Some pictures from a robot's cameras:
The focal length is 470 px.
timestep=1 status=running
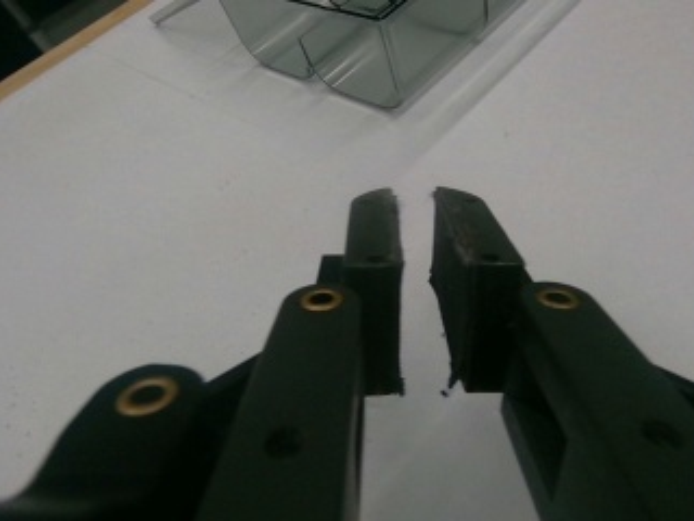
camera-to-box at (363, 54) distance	19.1 cm
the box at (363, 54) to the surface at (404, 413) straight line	14.0 cm
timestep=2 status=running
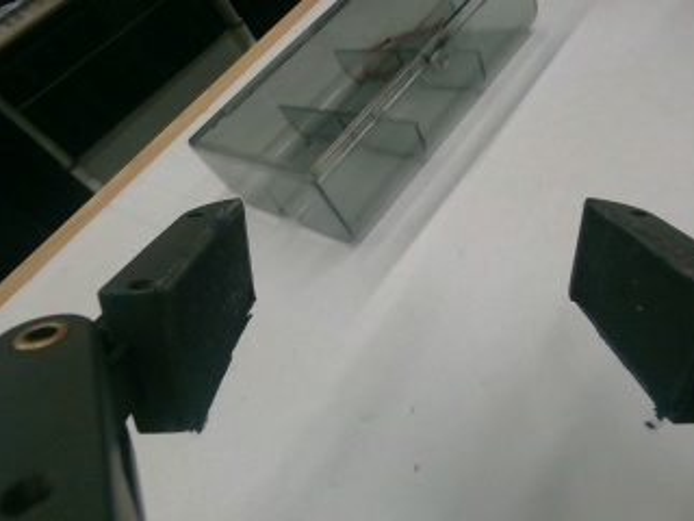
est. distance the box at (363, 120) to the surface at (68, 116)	158.7 cm
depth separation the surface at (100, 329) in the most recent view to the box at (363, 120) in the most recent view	12.6 cm
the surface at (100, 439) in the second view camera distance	5.6 cm
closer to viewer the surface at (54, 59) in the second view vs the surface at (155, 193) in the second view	The surface at (155, 193) in the second view
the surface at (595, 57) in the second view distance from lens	23.6 cm
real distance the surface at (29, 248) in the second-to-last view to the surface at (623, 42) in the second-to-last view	28.1 cm
